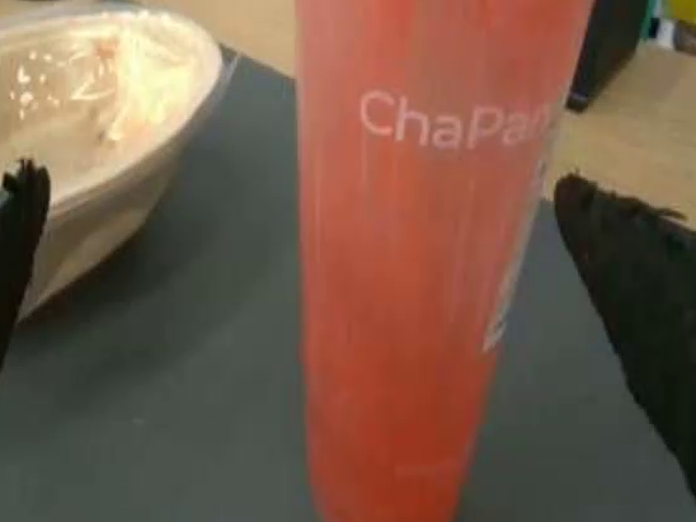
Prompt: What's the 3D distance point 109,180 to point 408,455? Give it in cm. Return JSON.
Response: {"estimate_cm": 14.2}

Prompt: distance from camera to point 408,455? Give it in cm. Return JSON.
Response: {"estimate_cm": 20.0}

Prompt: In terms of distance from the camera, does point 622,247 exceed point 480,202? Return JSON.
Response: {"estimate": false}

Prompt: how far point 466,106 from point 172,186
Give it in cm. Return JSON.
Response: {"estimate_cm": 27.0}

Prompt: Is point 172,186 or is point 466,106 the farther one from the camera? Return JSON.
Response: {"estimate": "point 172,186"}

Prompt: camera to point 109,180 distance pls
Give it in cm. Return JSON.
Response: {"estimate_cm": 24.3}

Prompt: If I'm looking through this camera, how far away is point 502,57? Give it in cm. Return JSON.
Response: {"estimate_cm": 13.7}

